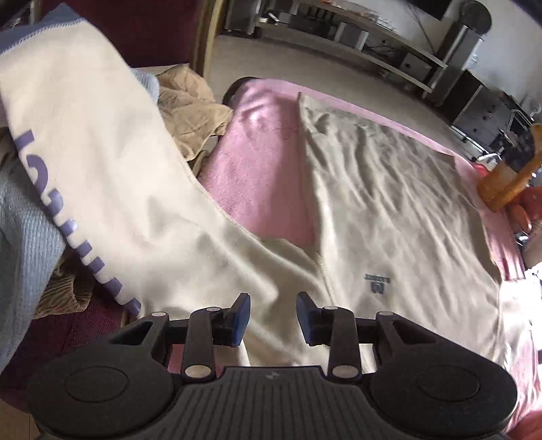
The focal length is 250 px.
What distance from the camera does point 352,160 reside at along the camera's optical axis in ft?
1.176

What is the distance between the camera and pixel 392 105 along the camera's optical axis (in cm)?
154.5

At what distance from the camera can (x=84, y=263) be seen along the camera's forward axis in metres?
0.114

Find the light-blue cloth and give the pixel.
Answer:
[24, 237]

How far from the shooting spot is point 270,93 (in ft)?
1.350

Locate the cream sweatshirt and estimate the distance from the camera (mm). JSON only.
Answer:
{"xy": [390, 190], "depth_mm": 346}

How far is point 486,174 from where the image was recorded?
1.621ft

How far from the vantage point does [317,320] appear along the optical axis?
0.105 meters

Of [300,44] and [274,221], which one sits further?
[300,44]

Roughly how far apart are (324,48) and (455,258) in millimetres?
2269

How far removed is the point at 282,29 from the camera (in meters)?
1.536

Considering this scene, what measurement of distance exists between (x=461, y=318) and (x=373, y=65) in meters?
2.401

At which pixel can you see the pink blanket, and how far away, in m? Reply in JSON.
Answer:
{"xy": [257, 169], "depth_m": 0.305}

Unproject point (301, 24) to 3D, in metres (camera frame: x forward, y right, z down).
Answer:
(1.533, 0.231, -1.803)

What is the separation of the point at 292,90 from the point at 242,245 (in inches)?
14.33

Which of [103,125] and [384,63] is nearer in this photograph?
[103,125]

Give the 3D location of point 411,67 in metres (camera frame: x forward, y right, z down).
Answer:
(1.622, 1.238, -1.546)

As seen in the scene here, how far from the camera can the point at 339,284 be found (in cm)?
24.2

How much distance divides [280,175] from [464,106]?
2.405m

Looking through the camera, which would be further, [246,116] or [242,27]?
[242,27]
